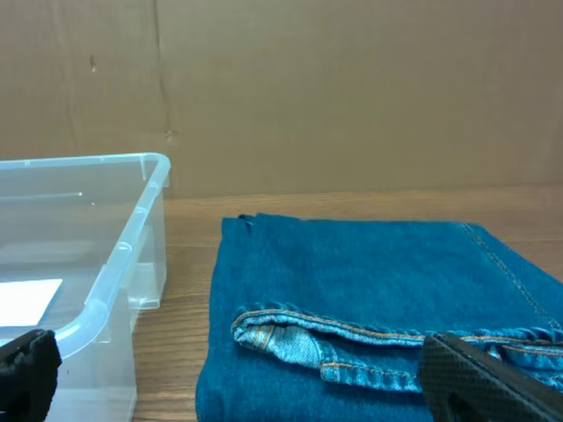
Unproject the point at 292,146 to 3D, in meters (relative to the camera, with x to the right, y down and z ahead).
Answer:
(0.015, -0.101, 0.619)

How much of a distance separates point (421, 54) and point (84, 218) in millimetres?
513

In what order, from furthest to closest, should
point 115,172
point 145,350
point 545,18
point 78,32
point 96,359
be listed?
1. point 545,18
2. point 78,32
3. point 115,172
4. point 145,350
5. point 96,359

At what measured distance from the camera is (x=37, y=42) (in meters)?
0.516

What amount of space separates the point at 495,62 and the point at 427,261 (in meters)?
0.382

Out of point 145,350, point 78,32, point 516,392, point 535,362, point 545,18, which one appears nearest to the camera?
point 516,392

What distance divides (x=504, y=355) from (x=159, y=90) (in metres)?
0.517

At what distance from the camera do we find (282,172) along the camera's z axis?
2.080 ft

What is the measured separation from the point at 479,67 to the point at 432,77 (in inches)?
2.70

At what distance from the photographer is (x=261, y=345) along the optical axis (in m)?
0.268

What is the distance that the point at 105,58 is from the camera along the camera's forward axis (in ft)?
1.757

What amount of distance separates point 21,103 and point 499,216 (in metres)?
0.716

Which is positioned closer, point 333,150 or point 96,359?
point 96,359

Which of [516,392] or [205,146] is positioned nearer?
[516,392]

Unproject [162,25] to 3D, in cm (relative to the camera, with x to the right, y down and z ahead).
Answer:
(-16.7, -26.1, 53.0)

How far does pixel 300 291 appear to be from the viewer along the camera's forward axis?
1.034 feet

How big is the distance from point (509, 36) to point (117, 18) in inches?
22.00

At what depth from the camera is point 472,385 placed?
80 millimetres

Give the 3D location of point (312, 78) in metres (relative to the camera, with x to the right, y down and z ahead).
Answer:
(0.045, -0.196, 0.582)

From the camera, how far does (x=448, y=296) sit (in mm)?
339

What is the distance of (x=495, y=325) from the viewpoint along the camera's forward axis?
0.312 metres

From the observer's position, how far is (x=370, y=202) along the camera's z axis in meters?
0.617

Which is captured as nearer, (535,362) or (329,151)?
(535,362)
